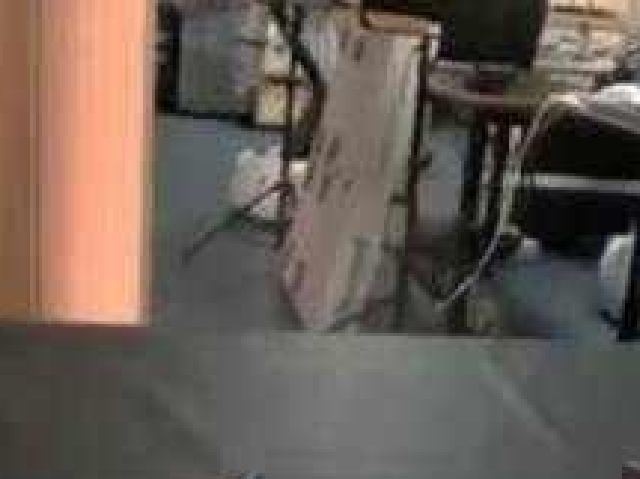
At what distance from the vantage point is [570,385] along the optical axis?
1.790ft

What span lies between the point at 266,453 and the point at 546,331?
2702 mm

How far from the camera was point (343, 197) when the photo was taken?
273.9cm

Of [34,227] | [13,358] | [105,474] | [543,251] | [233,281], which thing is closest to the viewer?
[105,474]

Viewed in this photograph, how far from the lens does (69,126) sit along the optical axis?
1.709 m

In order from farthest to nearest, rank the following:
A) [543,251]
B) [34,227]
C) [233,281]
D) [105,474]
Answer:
[543,251] > [233,281] > [34,227] > [105,474]

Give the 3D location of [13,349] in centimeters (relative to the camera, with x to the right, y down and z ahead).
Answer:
(-16.2, 5.9, 53.7)

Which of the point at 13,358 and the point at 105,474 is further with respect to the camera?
the point at 13,358

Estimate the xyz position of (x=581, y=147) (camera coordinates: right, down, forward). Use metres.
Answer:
(1.096, -0.383, 3.996)

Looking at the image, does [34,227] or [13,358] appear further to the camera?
[34,227]

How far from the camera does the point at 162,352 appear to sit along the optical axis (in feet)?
1.790

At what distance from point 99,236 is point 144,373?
3.749 feet

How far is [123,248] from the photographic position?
1543mm

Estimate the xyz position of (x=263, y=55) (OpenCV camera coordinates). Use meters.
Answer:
(-0.305, -1.044, 5.632)

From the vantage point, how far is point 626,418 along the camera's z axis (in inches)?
19.99

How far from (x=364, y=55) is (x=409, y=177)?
49.7cm

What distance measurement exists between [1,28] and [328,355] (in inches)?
56.08

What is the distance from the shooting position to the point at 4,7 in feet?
5.865

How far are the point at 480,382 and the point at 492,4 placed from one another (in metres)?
1.729

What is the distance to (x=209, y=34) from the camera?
5.979m

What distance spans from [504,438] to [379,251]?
6.732 feet

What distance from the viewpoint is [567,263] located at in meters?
3.784

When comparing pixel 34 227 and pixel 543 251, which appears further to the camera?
pixel 543 251
